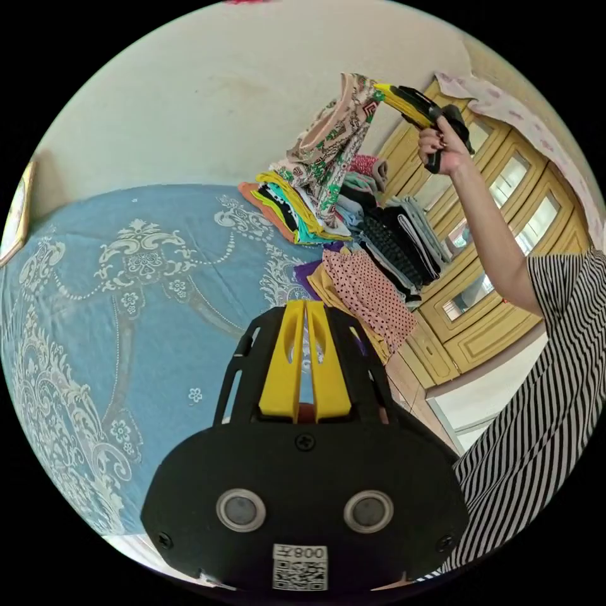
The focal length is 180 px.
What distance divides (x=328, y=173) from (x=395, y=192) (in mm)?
946

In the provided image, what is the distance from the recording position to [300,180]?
54.5 centimetres

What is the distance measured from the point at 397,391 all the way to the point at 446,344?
1.954 ft

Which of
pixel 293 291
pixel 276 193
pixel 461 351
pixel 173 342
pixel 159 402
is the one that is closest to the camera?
pixel 159 402

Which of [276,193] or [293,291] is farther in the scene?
[276,193]

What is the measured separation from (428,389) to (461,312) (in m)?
0.85

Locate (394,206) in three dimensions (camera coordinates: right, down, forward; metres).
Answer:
(0.421, -0.484, 0.702)

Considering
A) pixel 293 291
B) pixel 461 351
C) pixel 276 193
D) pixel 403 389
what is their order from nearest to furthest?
pixel 293 291 < pixel 276 193 < pixel 461 351 < pixel 403 389

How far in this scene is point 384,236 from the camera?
0.75 m

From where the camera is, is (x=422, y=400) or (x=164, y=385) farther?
(x=422, y=400)

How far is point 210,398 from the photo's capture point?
10.16 inches

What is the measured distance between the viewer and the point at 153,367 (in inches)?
9.14

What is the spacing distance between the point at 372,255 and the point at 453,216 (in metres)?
0.81

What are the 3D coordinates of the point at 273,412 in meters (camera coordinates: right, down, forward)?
(-0.012, 0.040, 0.060)

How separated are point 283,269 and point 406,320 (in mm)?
466

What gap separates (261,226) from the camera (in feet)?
2.09

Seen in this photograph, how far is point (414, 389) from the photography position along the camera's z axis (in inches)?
55.55

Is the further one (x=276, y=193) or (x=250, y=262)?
(x=276, y=193)

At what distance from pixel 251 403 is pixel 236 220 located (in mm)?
681

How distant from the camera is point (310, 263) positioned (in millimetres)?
590

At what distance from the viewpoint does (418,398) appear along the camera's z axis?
1.36 meters

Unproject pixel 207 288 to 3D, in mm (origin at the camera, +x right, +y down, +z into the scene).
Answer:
(-232, -48, 380)

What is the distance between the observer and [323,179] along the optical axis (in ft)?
1.74
